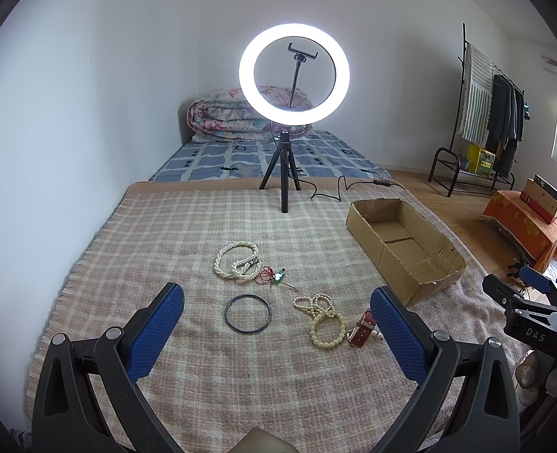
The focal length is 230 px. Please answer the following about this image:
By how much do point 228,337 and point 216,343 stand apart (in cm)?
2.0

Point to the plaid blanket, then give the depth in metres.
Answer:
(186, 225), 0.491 metres

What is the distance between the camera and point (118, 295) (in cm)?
30.6

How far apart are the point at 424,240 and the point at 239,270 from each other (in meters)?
0.417

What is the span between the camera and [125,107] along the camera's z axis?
0.512 metres

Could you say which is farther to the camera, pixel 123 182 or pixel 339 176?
pixel 339 176

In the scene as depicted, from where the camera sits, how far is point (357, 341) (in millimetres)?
258

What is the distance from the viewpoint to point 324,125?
1686 mm

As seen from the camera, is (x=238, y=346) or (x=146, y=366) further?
(x=238, y=346)

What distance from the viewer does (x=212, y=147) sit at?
1106 mm

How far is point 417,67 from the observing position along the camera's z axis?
53.40 inches

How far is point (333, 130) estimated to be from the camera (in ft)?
5.629

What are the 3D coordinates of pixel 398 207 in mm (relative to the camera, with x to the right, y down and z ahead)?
(313, -49, 526)

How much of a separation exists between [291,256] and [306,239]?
66 mm

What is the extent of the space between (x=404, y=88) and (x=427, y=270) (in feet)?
6.220

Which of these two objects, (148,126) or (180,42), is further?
(180,42)

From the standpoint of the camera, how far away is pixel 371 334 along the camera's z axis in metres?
0.289

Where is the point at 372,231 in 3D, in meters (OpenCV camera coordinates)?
(0.176, 0.010, 0.399)
